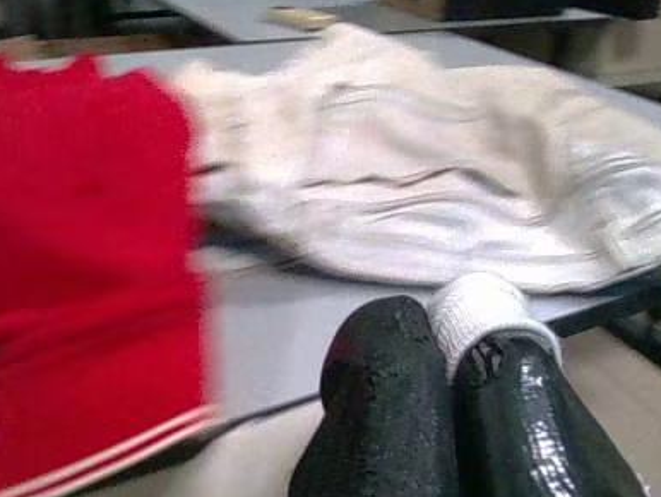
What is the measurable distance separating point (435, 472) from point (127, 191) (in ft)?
0.973

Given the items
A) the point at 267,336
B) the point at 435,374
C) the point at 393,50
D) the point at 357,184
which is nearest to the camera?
the point at 435,374

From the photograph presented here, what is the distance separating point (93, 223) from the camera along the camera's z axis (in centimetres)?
31.4

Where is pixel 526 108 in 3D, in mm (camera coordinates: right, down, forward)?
(153, -108, 539)

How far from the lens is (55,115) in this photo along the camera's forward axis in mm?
372

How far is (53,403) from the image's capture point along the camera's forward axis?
0.262 metres

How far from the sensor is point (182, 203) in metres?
0.337

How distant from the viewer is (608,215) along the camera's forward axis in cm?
40.6

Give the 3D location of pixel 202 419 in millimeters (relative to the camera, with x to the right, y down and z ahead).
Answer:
(-47, 64, 260)

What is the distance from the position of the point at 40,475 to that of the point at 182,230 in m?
0.121

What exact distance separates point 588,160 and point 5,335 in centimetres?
34.5

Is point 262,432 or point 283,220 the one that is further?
point 283,220

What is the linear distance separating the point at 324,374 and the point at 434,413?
1.8cm

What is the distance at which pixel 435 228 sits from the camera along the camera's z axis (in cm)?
40.8

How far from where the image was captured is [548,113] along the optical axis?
1.726 feet

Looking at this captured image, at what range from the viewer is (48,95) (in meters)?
0.393

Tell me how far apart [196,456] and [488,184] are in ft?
0.922

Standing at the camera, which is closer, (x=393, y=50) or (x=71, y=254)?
(x=71, y=254)

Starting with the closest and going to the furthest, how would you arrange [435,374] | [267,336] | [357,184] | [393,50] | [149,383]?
1. [435,374]
2. [149,383]
3. [267,336]
4. [357,184]
5. [393,50]

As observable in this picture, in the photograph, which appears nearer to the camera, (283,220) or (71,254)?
(71,254)

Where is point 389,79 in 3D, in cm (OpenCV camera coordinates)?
(5.1, -14.4, 60.4)

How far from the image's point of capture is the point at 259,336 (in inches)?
12.83

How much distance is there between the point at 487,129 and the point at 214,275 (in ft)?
0.885
